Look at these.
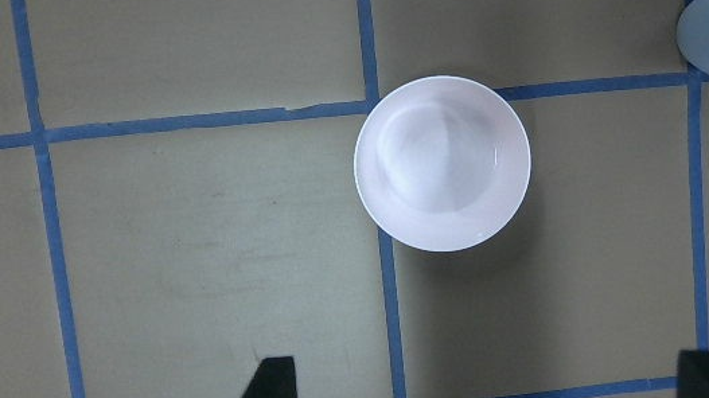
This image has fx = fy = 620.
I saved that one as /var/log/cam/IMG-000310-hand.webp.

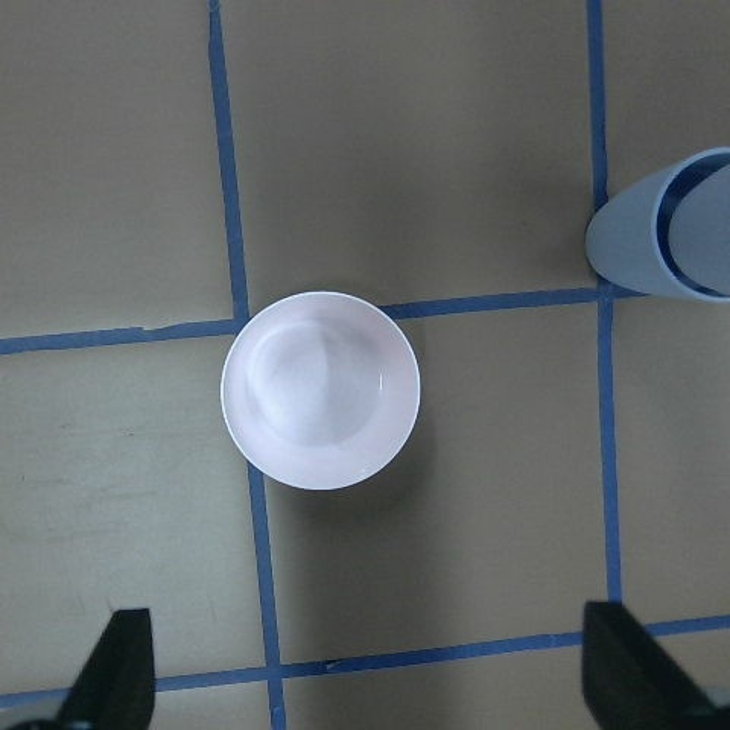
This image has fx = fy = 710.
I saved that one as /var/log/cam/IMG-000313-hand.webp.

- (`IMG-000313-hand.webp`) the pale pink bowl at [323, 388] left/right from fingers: 0.5 cm left
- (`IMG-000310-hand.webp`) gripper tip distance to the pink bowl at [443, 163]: 30.6 cm
